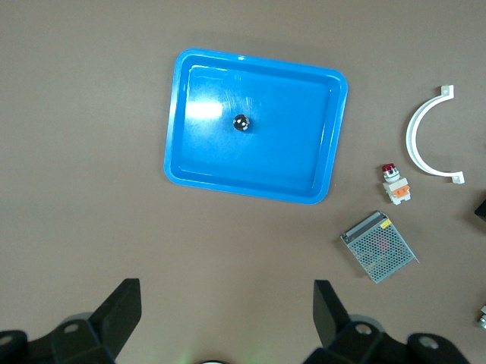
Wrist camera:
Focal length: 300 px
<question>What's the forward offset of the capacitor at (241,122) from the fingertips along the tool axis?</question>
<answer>approx. 403 mm</answer>
